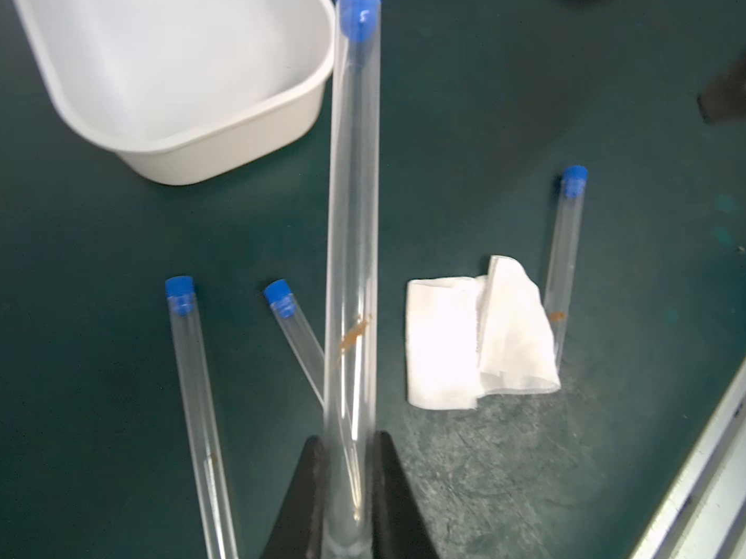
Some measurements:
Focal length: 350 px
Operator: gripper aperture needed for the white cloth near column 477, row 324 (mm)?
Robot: 100 millimeters
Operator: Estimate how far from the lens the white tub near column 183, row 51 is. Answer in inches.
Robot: 10.7 inches
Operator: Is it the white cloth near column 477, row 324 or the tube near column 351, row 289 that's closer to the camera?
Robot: the tube
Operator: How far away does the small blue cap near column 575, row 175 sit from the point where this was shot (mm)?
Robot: 267 millimeters
